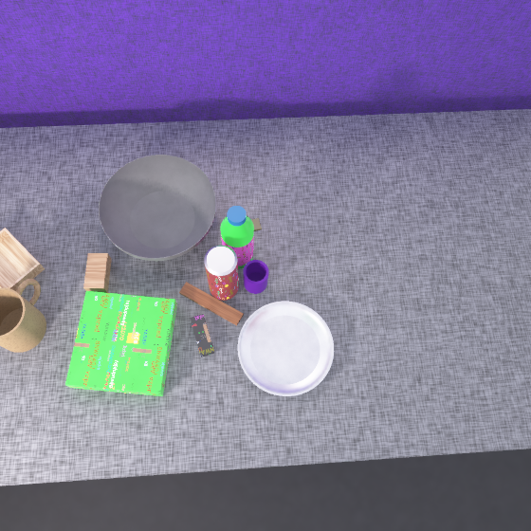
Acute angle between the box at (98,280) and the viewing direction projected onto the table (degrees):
5 deg
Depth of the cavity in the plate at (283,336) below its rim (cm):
1.6 centimeters
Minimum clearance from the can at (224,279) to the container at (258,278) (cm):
0.9 centimeters
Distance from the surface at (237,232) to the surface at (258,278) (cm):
14.0 centimeters
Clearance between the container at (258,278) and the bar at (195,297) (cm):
4.2 centimeters
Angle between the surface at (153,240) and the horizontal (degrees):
0 deg
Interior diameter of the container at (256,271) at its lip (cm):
3.6 centimeters
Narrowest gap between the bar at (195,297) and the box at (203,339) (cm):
1.3 centimeters
